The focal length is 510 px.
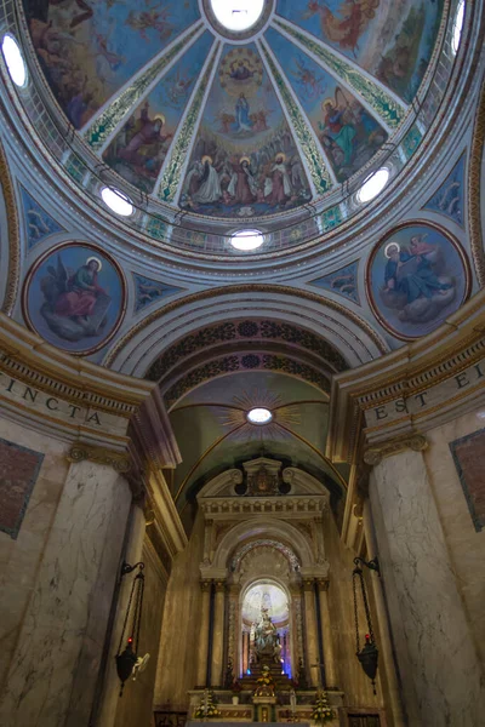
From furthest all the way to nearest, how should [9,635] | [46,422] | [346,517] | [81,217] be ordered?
[346,517]
[81,217]
[46,422]
[9,635]

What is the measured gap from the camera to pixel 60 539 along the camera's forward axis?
8.26 m

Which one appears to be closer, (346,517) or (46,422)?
(46,422)

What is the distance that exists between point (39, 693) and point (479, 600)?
20.2 ft

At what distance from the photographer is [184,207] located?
15086 millimetres

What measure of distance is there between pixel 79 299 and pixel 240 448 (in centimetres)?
779

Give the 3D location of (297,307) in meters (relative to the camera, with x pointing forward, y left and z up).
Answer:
(12.27, -1.33, 1.36)

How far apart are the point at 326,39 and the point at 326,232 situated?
19.7ft

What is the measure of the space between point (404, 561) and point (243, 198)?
11.5 meters

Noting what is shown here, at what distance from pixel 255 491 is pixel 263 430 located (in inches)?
84.2

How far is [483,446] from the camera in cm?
801

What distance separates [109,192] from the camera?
536 inches

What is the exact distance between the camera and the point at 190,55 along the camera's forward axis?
603 inches

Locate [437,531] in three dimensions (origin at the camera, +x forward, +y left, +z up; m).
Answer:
(7.80, -2.98, -2.57)

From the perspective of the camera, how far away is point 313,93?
15008mm

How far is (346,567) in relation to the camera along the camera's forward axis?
49.7ft

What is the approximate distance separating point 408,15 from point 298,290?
6958mm

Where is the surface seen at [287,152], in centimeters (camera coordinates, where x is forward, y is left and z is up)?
(1540, -138, 640)

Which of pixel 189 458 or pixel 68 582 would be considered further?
pixel 189 458

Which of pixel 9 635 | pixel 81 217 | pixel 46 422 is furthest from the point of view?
pixel 81 217

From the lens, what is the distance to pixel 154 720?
13055 millimetres

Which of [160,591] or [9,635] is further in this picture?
[160,591]

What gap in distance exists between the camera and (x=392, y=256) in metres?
11.5
